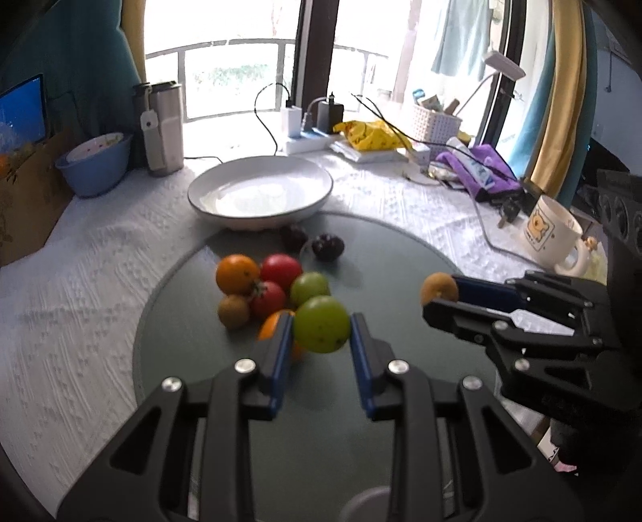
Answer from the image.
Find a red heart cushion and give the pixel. red heart cushion not visible
Find a green fruit and give the pixel. <322, 331>
